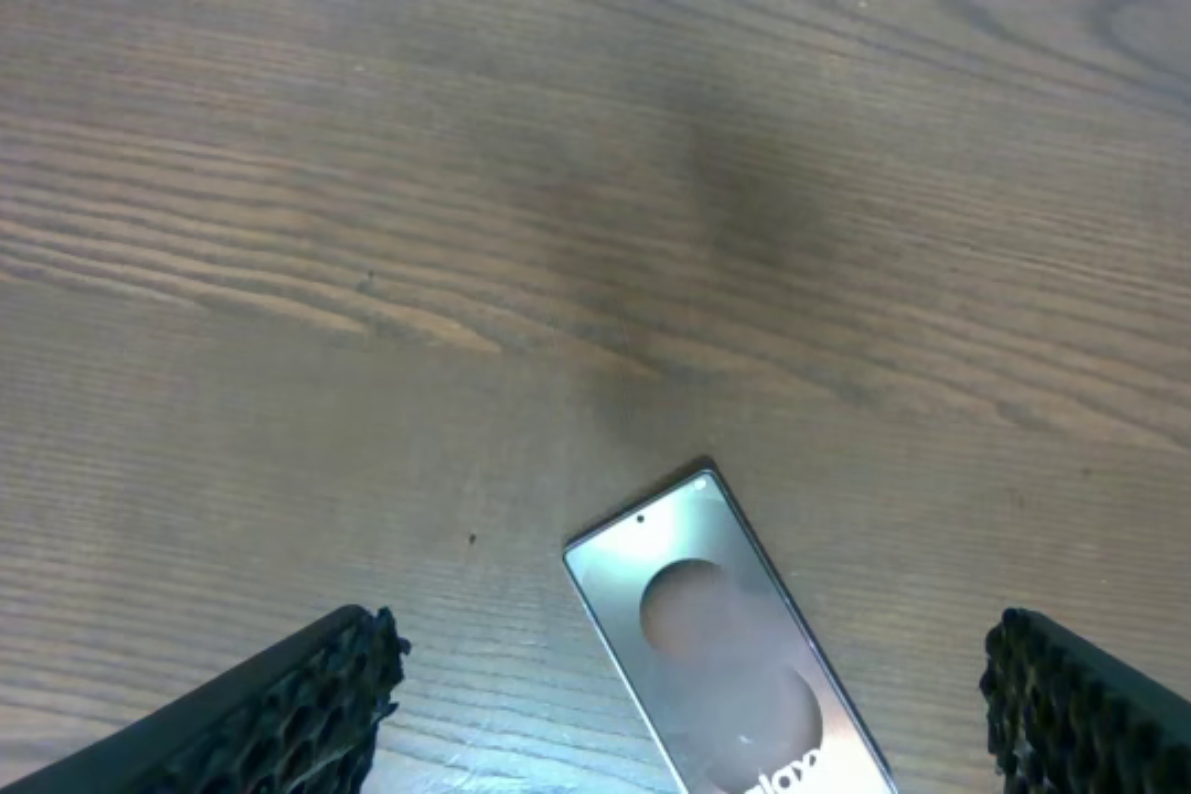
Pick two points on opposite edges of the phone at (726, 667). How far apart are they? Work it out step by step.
Real size ≈ 8.0 cm
Endpoints: (643, 715), (804, 623)
Size in the image = √((804 - 643)² + (715 - 623)²) = 185 px
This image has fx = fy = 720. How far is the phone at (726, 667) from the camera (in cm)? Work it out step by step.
Depth = focal length · real size / size in the image = 720 · 8.0 / 185 = 31.1 cm
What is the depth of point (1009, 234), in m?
0.373
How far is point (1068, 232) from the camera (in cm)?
37.6
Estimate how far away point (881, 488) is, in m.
0.337
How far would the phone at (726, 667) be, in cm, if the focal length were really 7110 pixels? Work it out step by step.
Depth = focal length · real size / size in the image = 7110 · 8.0 / 185 = 307.5 cm
